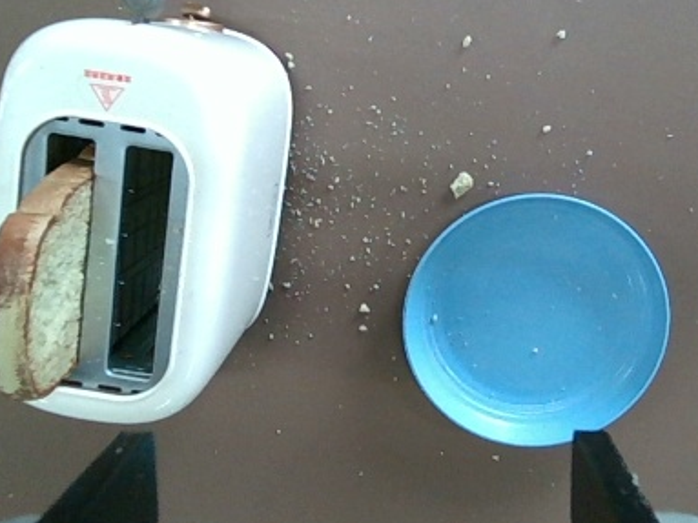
Prompt: Measuring sideways from the white toaster at (214, 153), which edge of the frame, right or left, could a ruler reach in the shortest distance?
A) right
B) left
Response: B)

Prompt: Turn this picture through a full turn: is the white toaster at (214, 153) then on the right or left of it?
A) right
B) left
Response: B)

